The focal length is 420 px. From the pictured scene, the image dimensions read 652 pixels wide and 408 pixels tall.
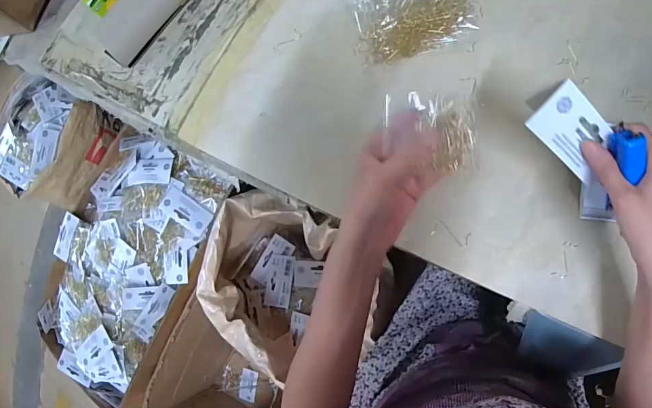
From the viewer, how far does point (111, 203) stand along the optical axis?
77.3 cm

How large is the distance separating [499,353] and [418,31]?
0.422 m

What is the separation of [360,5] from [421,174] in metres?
0.220

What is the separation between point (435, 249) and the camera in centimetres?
40.3

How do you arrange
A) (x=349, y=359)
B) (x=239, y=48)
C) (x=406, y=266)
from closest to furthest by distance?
(x=349, y=359), (x=239, y=48), (x=406, y=266)

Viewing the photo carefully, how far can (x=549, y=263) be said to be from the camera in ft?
1.224

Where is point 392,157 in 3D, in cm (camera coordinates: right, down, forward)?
(5.9, -4.2, 37.0)

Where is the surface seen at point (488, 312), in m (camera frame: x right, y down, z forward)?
(0.236, 0.163, 0.567)

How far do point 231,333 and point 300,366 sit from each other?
0.296 m

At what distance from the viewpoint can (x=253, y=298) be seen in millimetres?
815

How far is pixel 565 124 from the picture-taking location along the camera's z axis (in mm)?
274

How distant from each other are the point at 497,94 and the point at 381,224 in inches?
7.89

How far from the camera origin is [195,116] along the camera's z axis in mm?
491

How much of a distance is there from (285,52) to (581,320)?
0.451 meters

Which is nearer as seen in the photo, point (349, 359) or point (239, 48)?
point (349, 359)

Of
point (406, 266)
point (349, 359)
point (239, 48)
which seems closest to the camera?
point (349, 359)

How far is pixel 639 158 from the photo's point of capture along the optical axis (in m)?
0.249

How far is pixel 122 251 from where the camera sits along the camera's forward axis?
73.9cm

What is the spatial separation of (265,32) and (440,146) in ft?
0.906

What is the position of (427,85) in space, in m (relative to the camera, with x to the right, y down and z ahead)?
(0.106, -0.130, 0.429)

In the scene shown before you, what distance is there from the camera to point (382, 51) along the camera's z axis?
44.0 centimetres
